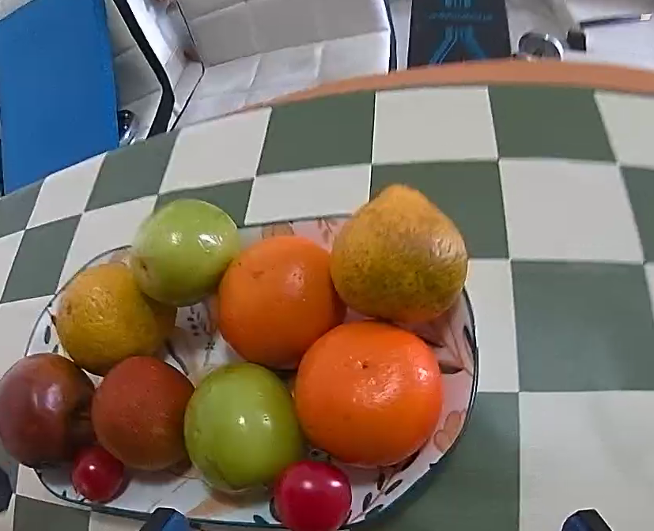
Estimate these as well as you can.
What is the distance between point x=147, y=14 and point x=50, y=486, measured point to point? In cm, please. Number only.
183.4
From this vantage point, how far off is point x=252, y=198? In cm, please. Number only.
32.6
Let me know whether point x=92, y=370 is farther from the camera than 10 centimetres. Yes or no?
Yes
Camera distance of point x=406, y=40? In cm, please. Number only.
147.6
